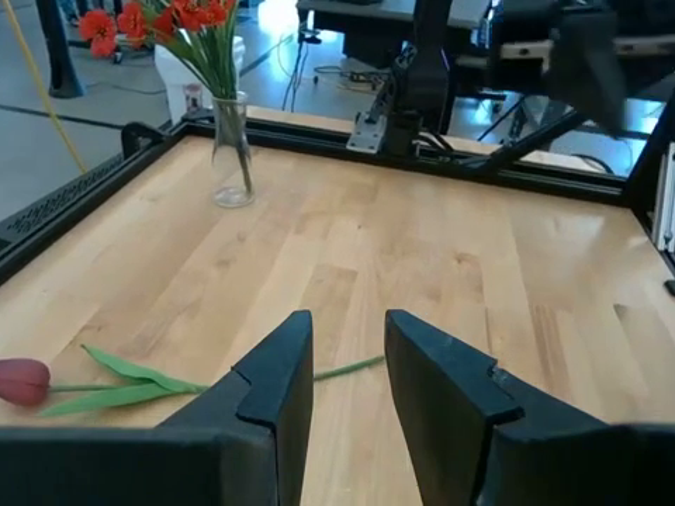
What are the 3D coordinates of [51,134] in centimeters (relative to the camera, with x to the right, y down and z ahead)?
(-186.7, -77.6, 283.2)

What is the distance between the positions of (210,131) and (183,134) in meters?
0.046

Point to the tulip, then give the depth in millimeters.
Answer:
(17, 380), 333 millimeters

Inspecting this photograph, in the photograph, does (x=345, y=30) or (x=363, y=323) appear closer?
(x=363, y=323)

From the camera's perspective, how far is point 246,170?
608mm

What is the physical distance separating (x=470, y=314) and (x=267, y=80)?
3654 mm

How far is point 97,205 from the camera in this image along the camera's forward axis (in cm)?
57.9

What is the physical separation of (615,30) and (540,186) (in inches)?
18.54

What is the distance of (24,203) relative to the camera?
2.188m

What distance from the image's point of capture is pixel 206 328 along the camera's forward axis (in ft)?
1.416

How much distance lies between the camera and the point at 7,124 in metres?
2.886

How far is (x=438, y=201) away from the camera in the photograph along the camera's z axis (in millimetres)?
681

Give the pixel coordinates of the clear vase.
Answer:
[227,141]

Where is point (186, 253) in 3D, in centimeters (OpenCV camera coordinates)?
(-17.7, 0.1, 52.1)

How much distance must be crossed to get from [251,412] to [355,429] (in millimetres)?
328

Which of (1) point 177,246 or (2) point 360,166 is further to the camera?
(2) point 360,166

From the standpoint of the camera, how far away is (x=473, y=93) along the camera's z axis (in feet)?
3.962

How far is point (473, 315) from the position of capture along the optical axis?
48.9 centimetres

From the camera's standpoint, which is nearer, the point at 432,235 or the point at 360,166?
the point at 432,235
